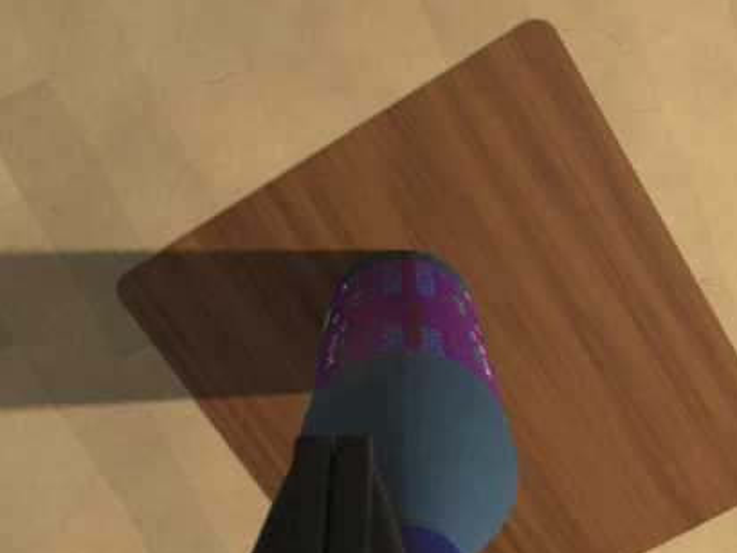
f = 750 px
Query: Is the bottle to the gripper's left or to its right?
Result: Confirmed: right.
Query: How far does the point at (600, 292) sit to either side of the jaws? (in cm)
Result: Maybe 10.9 centimetres to the right.
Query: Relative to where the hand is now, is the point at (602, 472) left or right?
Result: That's right.
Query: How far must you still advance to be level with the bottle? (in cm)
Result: The bottle is 6.3 centimetres ahead.
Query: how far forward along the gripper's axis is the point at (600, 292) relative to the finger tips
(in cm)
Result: About 18.4 centimetres, forward only.
